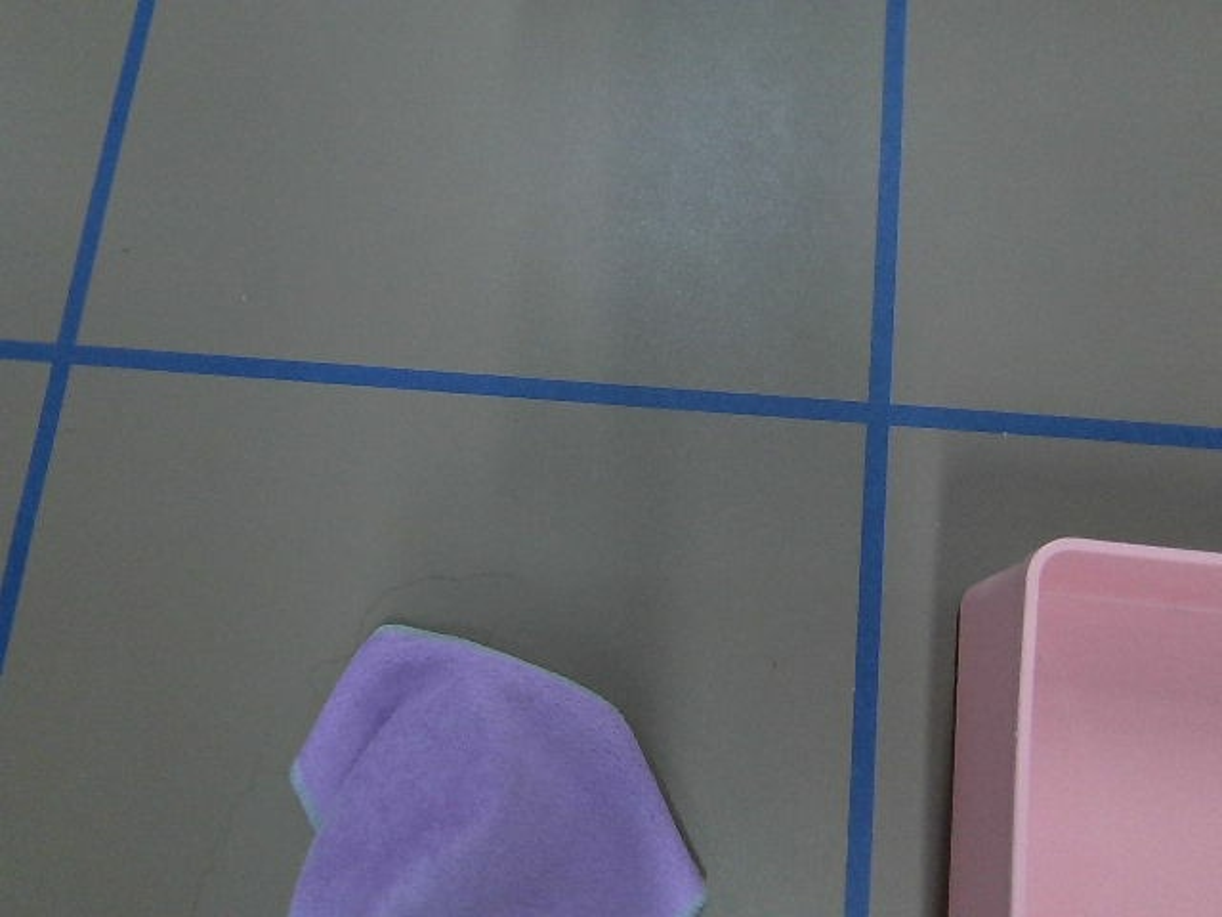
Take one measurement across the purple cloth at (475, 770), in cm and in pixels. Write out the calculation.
True size ≈ 15.5 cm
Endpoints: (293, 770), (650, 770)
Apparent size = 650 - 293 = 357 px
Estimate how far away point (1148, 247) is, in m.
0.410
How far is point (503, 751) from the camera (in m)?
0.349
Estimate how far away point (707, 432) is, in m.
0.408
